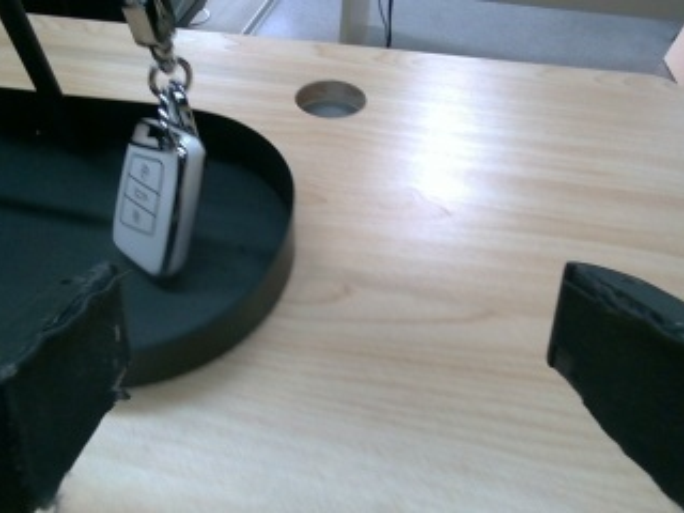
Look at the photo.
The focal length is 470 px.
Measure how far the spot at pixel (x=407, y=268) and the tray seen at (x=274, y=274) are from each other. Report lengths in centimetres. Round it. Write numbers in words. Seven centimetres
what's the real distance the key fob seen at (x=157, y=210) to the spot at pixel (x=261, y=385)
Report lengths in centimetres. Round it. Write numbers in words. Nine centimetres
